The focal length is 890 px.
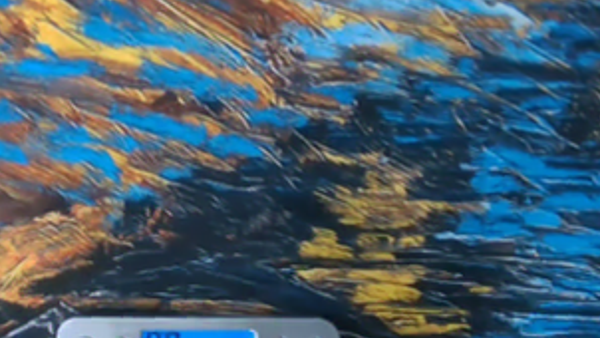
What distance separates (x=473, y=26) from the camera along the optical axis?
34.2 cm

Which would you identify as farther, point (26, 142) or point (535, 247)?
point (535, 247)

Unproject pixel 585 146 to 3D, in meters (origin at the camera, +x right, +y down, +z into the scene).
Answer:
(0.103, -0.008, 0.347)

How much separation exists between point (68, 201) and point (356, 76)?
0.12 m

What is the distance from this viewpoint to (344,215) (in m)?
0.34

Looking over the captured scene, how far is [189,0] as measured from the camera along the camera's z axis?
0.33 metres

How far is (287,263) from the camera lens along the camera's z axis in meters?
0.34

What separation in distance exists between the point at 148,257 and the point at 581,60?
0.17 metres

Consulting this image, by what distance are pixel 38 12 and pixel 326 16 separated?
106 mm

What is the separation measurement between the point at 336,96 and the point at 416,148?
0.04 m

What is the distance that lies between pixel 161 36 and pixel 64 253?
0.288ft

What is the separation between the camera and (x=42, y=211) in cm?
32.4

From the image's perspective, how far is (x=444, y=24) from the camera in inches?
13.43

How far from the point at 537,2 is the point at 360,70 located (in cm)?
6.8

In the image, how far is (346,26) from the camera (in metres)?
0.34

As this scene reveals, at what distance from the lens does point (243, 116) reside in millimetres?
334

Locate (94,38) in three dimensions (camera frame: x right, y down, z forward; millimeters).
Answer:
(-75, -48, 328)

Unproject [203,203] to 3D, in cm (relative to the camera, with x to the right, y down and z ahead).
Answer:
(-3.6, 1.3, 33.1)

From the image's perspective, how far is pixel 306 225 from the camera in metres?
0.34
